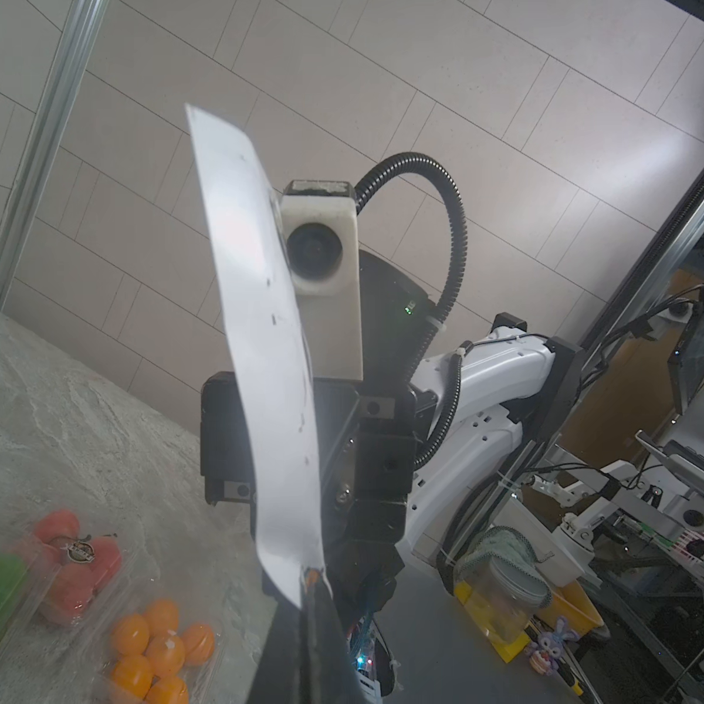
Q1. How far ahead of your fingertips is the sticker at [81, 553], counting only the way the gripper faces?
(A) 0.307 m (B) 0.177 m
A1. B

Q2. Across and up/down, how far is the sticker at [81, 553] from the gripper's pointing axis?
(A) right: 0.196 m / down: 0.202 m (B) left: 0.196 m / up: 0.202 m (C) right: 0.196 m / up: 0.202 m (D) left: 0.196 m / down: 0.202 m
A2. D

